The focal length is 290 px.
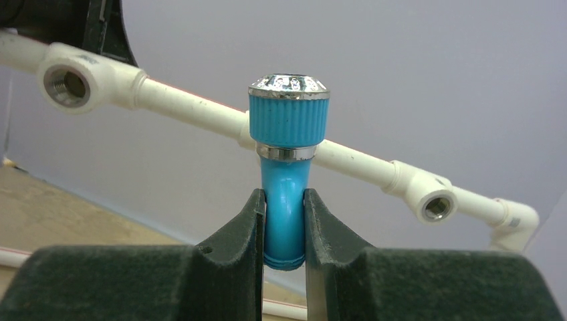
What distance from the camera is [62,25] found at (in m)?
0.227

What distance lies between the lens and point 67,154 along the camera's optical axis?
2.314 feet

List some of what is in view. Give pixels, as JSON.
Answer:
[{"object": "light-blue water faucet", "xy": [287, 134]}]

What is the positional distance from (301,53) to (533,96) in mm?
433

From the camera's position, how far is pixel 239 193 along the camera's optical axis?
0.654 m

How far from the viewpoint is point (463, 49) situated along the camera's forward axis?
0.517 meters

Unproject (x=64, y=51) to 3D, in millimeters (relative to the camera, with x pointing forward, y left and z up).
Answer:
(201, 158, 80)

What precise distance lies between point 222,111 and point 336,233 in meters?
0.176

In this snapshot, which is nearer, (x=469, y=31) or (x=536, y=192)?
(x=469, y=31)

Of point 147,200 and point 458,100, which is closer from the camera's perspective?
point 458,100

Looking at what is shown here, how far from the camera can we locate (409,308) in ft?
0.100

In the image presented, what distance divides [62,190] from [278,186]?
0.776 metres

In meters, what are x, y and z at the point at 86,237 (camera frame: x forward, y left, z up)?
(0.581, 0.410, -0.145)

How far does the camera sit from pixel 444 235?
2.004 feet

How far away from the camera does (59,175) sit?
28.46 inches

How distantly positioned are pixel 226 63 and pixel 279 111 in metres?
0.512

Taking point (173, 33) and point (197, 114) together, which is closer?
point (197, 114)

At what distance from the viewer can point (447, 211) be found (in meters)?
0.251
